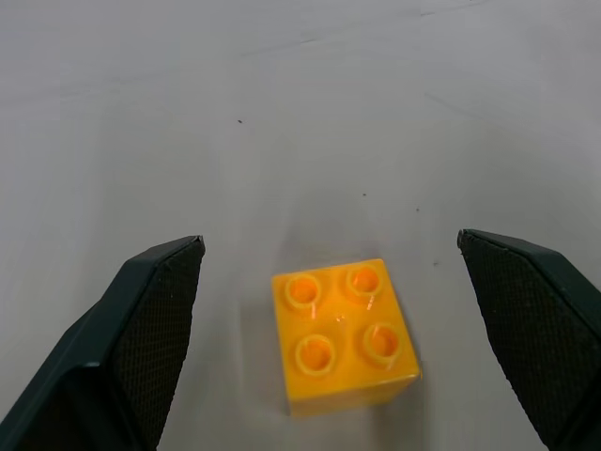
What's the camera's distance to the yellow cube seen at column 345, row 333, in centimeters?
From the viewpoint of this photo, the yellow cube seen at column 345, row 333 is 11.0 cm away.
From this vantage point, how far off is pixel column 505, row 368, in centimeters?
Along the camera's viewing axis, pixel column 505, row 368 is 7.9 cm out.
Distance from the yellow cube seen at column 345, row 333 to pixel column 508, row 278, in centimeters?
The estimated distance from the yellow cube seen at column 345, row 333 to pixel column 508, row 278 is 4.9 cm.
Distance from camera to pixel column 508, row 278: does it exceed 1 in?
yep
